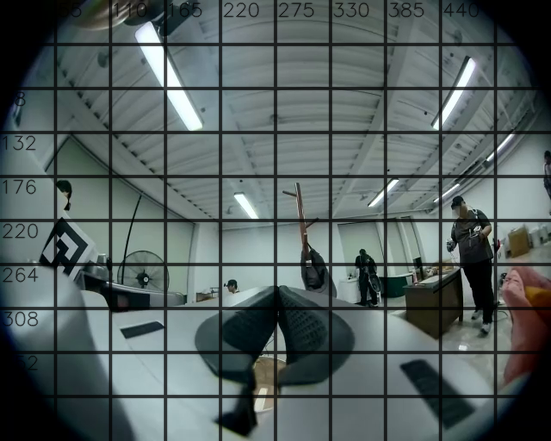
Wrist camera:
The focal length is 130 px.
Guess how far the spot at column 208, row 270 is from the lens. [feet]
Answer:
Looking through the camera, the spot at column 208, row 270 is about 15.5 feet away.
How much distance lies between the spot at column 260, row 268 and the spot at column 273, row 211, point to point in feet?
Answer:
distance from the spot at column 260, row 268 to the spot at column 273, row 211 is roughly 7.7 feet
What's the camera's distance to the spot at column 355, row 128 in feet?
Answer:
The depth of the spot at column 355, row 128 is 6.4 feet.
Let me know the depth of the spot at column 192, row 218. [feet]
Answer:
The photo places the spot at column 192, row 218 at a depth of 13.7 feet.
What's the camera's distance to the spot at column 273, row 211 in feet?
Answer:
The spot at column 273, row 211 has a depth from the camera of 16.3 feet.
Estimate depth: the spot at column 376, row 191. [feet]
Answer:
From the lens, the spot at column 376, row 191 is about 12.5 feet away.
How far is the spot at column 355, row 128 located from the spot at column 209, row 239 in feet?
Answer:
The estimated distance from the spot at column 209, row 239 to the spot at column 355, row 128 is 19.1 feet.
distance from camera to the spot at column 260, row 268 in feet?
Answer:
The spot at column 260, row 268 lies at roughly 16.6 feet from the camera.
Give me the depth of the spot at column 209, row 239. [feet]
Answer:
From the viewpoint of this photo, the spot at column 209, row 239 is 16.5 feet away.
